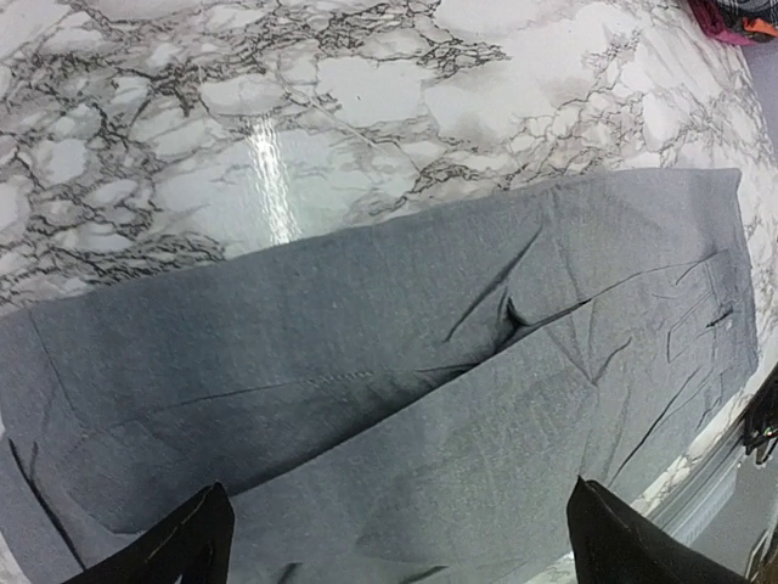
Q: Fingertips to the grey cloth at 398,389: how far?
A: Approx. 9 centimetres.
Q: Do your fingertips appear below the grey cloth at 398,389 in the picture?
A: Yes.
